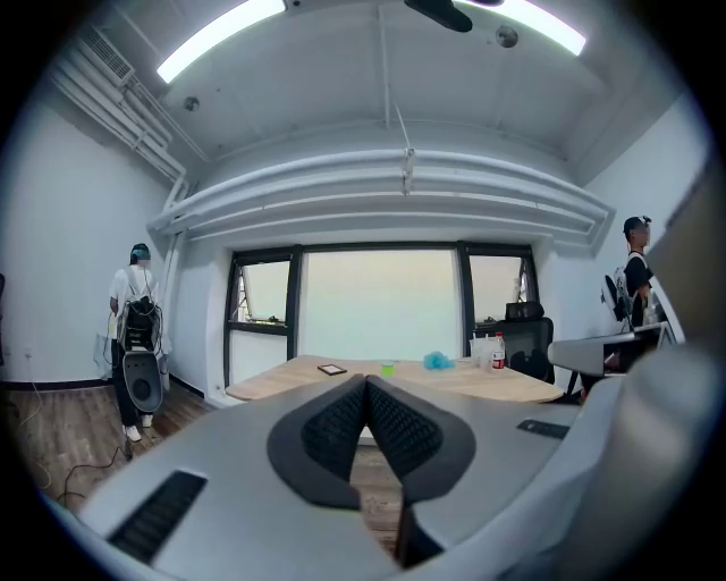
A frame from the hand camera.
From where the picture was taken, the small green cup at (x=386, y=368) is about 0.81 meters away.
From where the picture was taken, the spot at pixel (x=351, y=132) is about 1.46 meters away.
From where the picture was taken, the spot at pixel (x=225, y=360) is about 1.55 meters away.
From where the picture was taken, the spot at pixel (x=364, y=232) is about 1.39 meters away.
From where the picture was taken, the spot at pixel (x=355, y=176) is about 1.05 meters away.
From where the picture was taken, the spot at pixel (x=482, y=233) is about 1.28 meters away.
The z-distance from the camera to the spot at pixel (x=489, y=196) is 1.12 meters.
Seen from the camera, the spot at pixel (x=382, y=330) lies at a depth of 1.51 meters.
